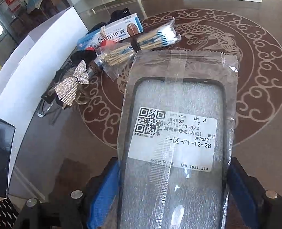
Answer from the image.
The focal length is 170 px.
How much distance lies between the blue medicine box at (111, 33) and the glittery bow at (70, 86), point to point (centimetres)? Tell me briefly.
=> Close to 15.6 cm.
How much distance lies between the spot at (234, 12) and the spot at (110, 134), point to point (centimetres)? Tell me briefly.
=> Close to 33.4 cm.
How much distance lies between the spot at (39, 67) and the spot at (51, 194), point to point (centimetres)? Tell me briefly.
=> Close to 27.9 cm.
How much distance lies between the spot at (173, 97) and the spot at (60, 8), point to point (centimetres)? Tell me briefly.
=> Close to 491.3 cm.
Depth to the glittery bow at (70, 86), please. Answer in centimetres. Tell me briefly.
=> 23.5 cm from the camera.
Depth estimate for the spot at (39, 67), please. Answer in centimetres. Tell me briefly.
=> Approximately 33.9 cm.
